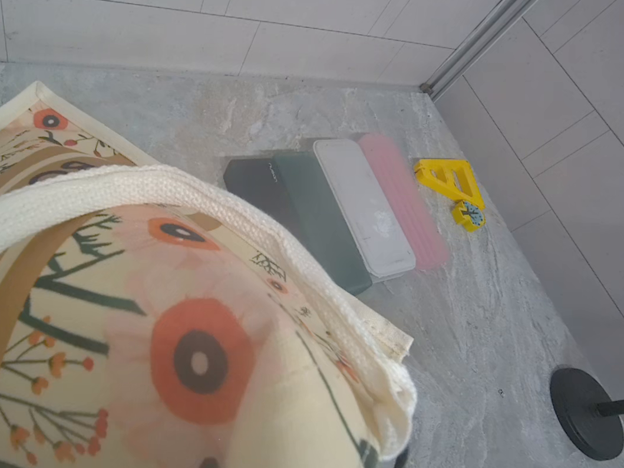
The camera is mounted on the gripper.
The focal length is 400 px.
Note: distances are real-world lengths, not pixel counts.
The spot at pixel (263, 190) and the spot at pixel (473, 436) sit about 38 cm from each other.
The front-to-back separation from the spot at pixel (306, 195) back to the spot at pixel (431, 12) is 19 cm.
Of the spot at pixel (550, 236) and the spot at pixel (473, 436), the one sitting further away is the spot at pixel (550, 236).
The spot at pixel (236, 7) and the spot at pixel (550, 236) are 64 cm apart.
